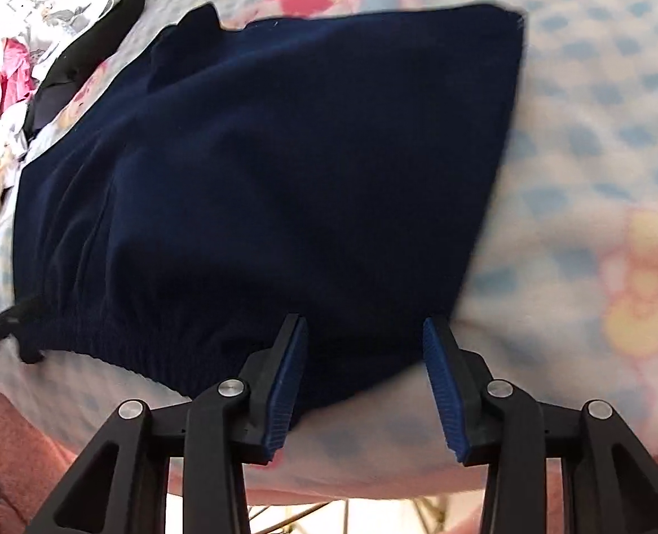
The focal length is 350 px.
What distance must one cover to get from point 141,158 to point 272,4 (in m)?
0.184

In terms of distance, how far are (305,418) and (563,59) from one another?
20.7cm

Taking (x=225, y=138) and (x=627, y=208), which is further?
(x=225, y=138)

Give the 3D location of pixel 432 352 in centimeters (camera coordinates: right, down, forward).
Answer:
(3.2, 2.7, 10.2)

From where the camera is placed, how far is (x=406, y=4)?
0.558 feet

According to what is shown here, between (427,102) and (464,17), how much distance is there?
6.4 centimetres

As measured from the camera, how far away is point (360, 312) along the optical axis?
0.127 m

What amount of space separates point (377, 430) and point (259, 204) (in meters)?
0.103

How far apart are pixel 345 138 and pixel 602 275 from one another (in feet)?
0.376

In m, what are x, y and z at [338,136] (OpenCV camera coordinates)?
(0.003, -0.055, 0.138)

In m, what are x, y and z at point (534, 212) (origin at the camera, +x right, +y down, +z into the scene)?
(0.076, -0.019, 0.112)

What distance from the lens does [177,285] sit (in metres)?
0.144

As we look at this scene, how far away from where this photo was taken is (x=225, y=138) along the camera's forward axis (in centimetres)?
15.4

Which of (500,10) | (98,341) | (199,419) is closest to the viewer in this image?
(199,419)

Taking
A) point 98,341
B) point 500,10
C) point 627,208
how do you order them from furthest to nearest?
point 98,341 > point 500,10 > point 627,208

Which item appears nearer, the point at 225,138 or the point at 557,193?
the point at 557,193

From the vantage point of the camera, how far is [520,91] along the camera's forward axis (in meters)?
0.125

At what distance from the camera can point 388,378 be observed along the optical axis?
0.124 metres

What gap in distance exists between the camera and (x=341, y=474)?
0.125 meters

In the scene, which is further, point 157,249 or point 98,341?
point 98,341

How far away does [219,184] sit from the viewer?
14.9 centimetres

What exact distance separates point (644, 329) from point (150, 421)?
15.5 centimetres

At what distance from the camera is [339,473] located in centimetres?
12.6
